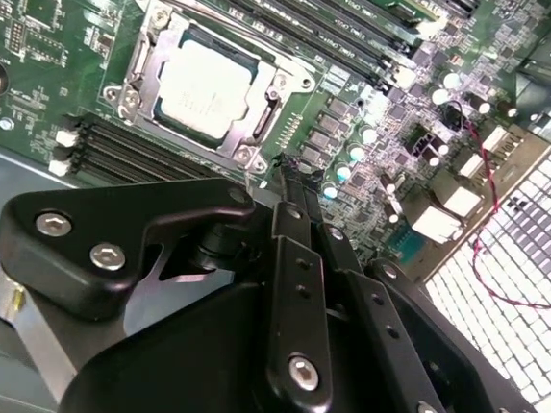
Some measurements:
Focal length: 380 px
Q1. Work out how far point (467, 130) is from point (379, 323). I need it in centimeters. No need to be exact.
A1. 18 centimeters

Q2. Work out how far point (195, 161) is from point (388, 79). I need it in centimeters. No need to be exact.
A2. 12 centimeters

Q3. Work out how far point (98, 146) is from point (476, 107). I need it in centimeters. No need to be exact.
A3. 21 centimeters

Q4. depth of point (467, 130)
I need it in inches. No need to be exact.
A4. 9 inches

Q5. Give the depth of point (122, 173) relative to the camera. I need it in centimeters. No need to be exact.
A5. 23 centimeters

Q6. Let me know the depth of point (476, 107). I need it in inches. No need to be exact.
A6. 8 inches

